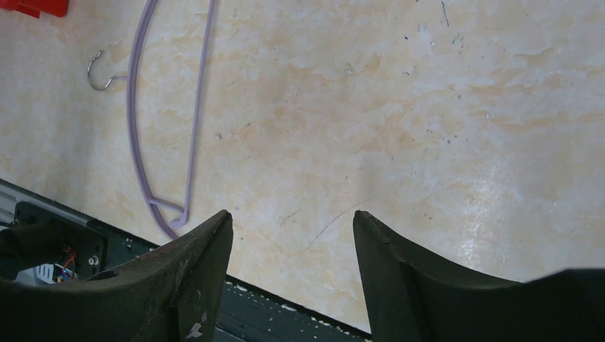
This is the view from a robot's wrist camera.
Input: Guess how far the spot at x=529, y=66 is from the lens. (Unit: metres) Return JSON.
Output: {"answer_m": 0.268}
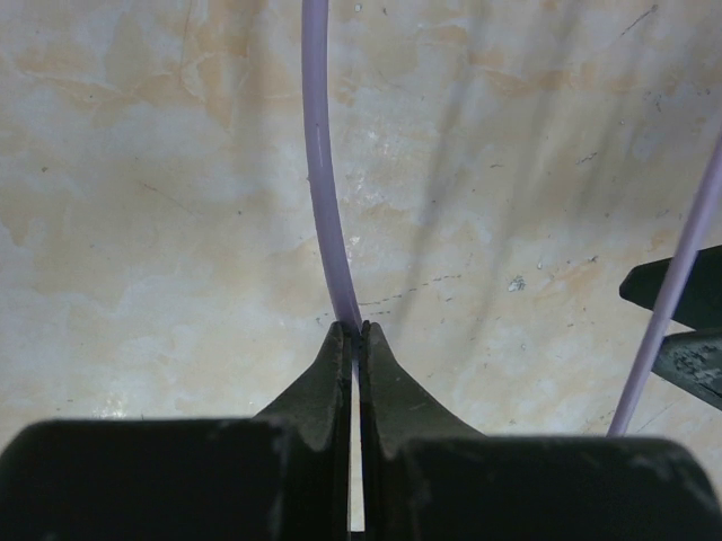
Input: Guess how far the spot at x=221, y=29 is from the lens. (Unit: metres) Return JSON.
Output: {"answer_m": 0.153}
